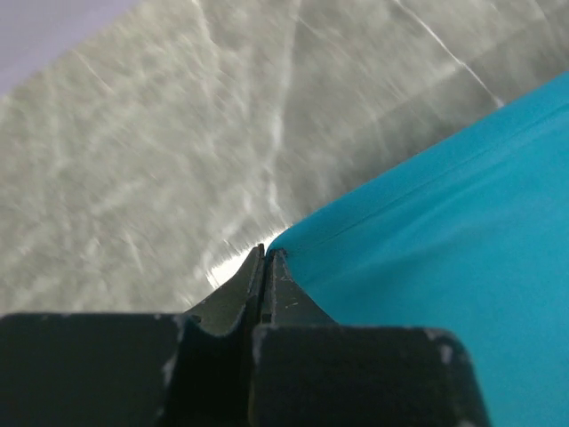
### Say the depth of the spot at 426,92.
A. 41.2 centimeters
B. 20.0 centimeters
B

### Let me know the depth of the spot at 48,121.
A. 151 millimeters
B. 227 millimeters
B

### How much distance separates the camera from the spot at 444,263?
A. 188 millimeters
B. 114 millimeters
A

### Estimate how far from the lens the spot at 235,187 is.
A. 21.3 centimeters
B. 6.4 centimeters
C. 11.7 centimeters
A

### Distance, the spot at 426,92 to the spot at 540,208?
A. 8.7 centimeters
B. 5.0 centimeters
A

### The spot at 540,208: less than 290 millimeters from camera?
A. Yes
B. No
A

